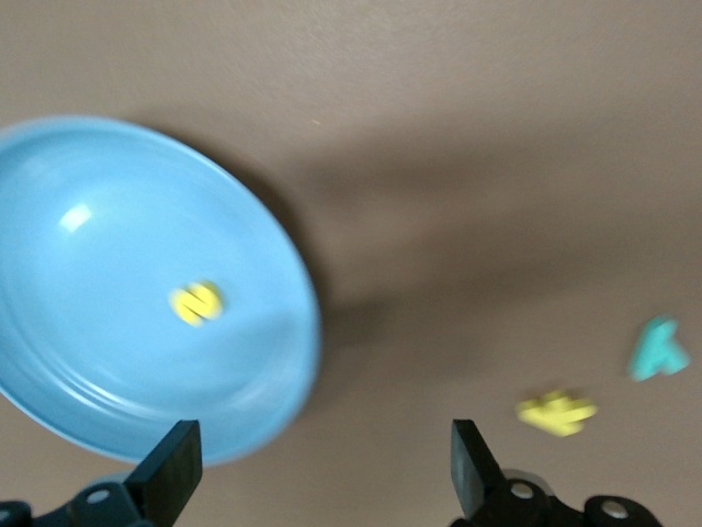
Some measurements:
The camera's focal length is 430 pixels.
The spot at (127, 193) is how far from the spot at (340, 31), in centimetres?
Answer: 12.9
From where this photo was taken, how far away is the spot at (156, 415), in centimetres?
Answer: 25.7
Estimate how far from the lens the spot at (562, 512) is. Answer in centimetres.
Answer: 10.3
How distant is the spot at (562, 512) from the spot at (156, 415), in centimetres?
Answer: 23.2
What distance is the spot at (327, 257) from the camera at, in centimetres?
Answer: 22.4
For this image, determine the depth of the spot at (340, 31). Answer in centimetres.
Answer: 18.5
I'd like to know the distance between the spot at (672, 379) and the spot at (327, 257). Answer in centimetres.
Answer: 20.4
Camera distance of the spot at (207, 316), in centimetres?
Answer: 23.1
